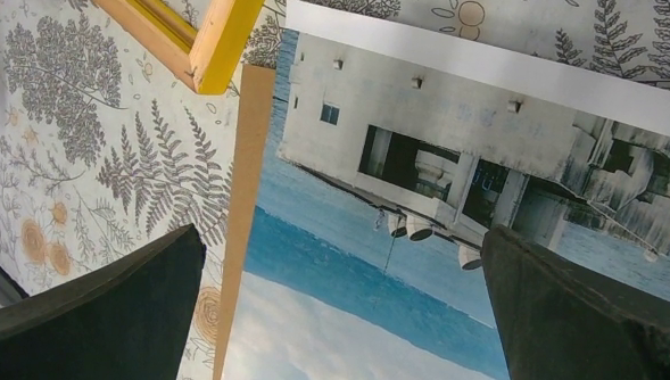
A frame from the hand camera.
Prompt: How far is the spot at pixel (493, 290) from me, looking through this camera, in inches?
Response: about 5.5 inches

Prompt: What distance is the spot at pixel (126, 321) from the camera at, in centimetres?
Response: about 10.0 centimetres

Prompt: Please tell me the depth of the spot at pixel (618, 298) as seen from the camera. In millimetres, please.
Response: about 87 millimetres

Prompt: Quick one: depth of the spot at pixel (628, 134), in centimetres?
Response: about 16.5 centimetres

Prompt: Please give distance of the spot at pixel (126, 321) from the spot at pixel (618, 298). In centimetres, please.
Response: about 9.4 centimetres

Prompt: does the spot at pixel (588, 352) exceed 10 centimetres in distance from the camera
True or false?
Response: false

